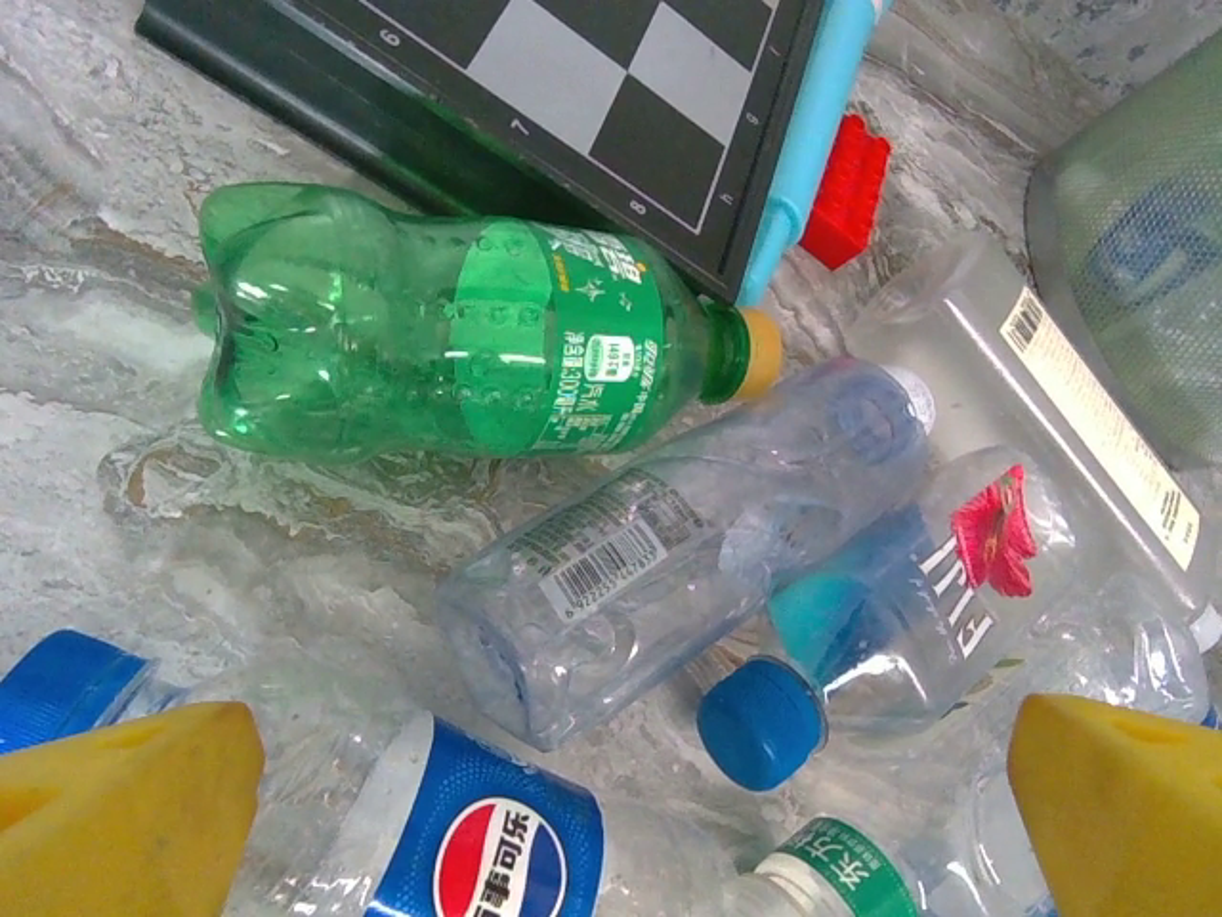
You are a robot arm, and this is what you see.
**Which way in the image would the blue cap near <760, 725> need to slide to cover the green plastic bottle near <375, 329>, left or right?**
left

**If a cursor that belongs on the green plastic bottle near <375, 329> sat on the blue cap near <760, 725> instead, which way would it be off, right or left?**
right

